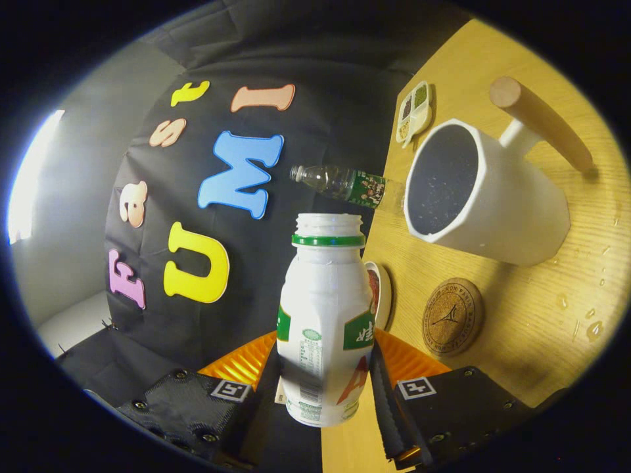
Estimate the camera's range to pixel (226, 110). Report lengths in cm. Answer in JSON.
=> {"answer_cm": 70.1}
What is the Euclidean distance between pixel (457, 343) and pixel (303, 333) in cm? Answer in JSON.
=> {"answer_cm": 17.6}
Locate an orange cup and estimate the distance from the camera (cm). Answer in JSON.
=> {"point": null, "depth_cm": null}
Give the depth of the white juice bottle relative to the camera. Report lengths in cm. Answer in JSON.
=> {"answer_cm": 9.3}
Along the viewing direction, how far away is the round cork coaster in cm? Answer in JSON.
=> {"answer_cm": 18.4}
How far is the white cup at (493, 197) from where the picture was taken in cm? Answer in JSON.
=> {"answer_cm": 7.5}
